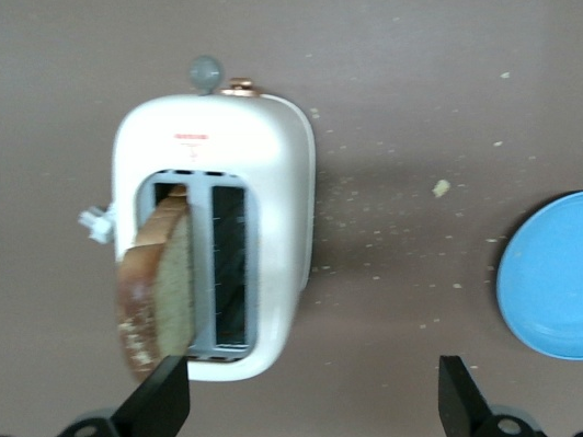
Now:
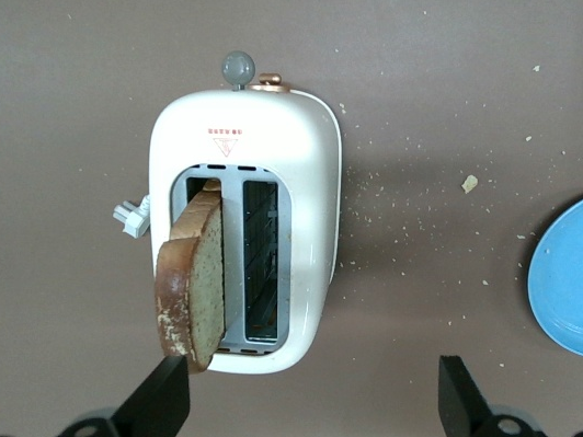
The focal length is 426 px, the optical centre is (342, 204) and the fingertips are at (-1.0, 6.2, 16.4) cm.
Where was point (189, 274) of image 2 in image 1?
[153, 282]
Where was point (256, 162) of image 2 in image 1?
[224, 167]
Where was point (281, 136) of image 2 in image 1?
[248, 141]
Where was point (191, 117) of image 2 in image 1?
[157, 122]
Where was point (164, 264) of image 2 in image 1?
[127, 272]
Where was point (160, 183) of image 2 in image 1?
[125, 188]
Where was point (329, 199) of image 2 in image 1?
[299, 204]
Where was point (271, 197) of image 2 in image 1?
[241, 202]
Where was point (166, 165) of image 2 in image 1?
[131, 171]
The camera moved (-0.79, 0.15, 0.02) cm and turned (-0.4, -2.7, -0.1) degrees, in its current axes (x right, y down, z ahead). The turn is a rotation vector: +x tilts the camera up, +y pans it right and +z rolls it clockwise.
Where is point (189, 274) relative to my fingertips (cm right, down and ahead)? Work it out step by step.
Same point in image 1: (153, 282)
Lens distortion: small, but the point shifts too little to triangulate reliably
Depth ≈ 24.6 cm
Right of the camera = (x - centre x) × depth / focal length = (189 - 342) × 24.6 / 426 = -8.8 cm
Down from the camera = (y - centre y) × depth / focal length = (274 - 204) × 24.6 / 426 = 4.0 cm
From the fingertips = (right, down, depth) - fingertips = (-8.8, 4.0, 24.6) - (-1.0, 6.2, 16.4) = (-7.8, -2.2, 8.2) cm
Between the fingers? no
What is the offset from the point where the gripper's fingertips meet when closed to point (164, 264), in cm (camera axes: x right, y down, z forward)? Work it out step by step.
Same point in image 1: (127, 272)
Lens distortion: small, but the point shifts too little to triangulate reliably
Depth ≈ 24.6 cm
Right of the camera = (x - centre x) × depth / focal length = (164 - 342) × 24.6 / 426 = -10.3 cm
Down from the camera = (y - centre y) × depth / focal length = (264 - 204) × 24.6 / 426 = 3.5 cm
From the fingertips = (right, down, depth) - fingertips = (-10.3, 3.5, 24.6) - (-1.0, 6.2, 16.4) = (-9.3, -2.7, 8.2) cm
Between the fingers? no
